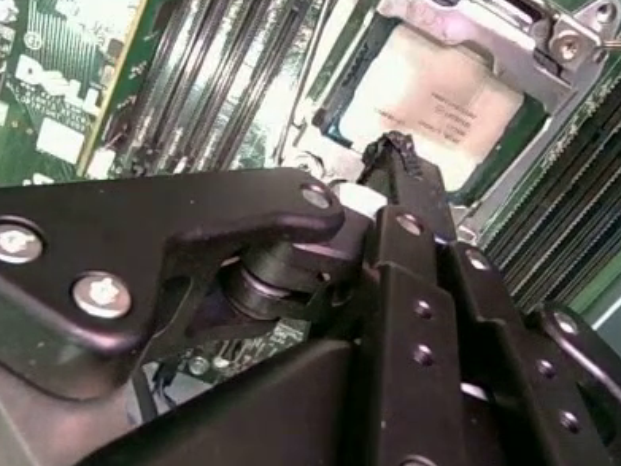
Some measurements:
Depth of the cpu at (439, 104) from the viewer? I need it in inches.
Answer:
7.0 in.
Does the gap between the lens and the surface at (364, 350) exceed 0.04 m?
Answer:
yes
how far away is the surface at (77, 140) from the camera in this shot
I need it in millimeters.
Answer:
Its depth is about 206 mm.
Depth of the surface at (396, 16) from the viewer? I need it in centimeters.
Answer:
I'd estimate 16.1 cm.
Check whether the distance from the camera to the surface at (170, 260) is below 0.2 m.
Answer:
yes
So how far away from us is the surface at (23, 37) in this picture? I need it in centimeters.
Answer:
Around 18.9 cm.
